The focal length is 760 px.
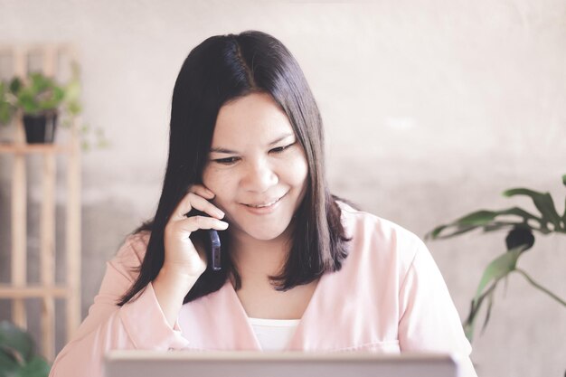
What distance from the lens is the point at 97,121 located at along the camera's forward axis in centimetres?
308

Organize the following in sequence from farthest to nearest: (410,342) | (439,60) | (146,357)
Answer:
(439,60) → (410,342) → (146,357)

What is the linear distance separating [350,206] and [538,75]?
4.63 feet

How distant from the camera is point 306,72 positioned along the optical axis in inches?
116

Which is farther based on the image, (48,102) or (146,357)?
(48,102)

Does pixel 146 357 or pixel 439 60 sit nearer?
pixel 146 357

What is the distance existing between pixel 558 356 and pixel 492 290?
162cm

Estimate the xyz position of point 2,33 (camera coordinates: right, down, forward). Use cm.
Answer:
(-114, -63, 308)

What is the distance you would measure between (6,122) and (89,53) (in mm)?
426

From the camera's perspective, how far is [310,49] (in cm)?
295

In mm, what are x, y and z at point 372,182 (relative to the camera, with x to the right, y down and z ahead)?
(351, -25, 2988)

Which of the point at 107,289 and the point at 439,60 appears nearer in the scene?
the point at 107,289

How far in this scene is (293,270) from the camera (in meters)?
1.64

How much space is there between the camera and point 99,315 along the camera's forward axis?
1661 mm

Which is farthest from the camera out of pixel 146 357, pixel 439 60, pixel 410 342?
pixel 439 60

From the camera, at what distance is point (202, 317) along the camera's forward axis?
1.65m

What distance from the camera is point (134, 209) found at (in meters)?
3.07

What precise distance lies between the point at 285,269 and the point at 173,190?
30 cm

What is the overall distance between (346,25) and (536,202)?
5.16 feet

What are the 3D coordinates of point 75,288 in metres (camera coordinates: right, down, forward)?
(-0.82, 0.40, 3.00)

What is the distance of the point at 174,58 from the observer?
303 cm

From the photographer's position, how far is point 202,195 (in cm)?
163

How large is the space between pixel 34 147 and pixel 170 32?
699 mm
